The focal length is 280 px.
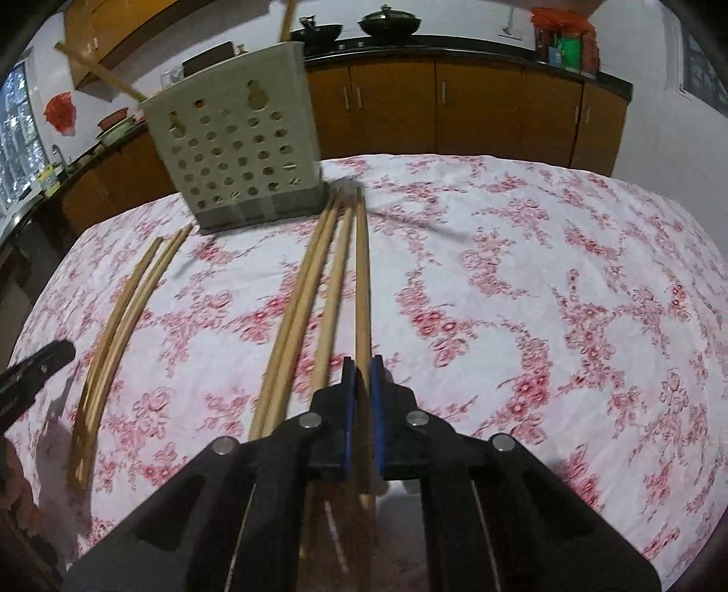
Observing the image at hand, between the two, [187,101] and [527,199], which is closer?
[187,101]

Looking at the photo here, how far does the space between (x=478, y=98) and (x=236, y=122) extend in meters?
1.300

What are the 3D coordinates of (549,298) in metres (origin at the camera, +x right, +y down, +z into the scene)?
(0.118, 0.001, 0.148)

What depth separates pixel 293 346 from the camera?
0.142 metres

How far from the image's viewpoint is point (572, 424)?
0.097 metres

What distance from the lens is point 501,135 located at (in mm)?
1097

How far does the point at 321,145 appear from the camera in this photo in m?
1.236

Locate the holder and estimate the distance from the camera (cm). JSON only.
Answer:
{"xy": [237, 150], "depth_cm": 17.9}

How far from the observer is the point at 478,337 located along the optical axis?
0.138 meters

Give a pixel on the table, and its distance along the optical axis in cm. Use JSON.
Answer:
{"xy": [569, 273], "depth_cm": 16.0}

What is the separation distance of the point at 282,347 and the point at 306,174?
0.137 metres

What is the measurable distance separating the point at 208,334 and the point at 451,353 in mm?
145

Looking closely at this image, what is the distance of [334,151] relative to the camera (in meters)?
1.265

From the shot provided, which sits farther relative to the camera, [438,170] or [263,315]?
[438,170]

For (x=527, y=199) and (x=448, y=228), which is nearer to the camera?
(x=448, y=228)

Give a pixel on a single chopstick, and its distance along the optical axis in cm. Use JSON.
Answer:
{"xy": [362, 283], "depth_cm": 16.9}

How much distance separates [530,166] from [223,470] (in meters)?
0.382

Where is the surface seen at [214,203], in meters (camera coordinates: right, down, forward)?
(-0.131, -0.083, 0.214)

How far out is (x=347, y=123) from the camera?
1139 millimetres

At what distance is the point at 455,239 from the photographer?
19.1 cm
